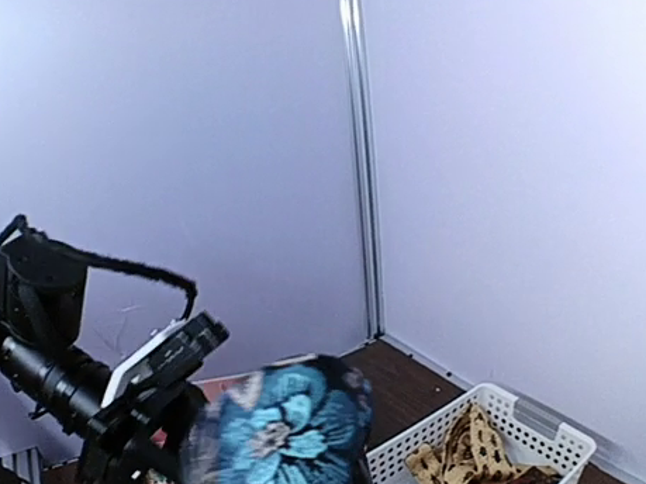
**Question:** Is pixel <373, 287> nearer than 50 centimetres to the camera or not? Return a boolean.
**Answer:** False

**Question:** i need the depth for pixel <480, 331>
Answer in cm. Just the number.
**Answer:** 76.4

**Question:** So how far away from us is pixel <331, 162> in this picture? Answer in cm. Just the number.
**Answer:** 87.3

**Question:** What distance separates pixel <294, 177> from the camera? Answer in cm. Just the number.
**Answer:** 84.0

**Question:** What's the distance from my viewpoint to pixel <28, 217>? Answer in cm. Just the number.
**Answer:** 61.4

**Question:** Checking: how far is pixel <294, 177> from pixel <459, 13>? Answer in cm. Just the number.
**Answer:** 39.7

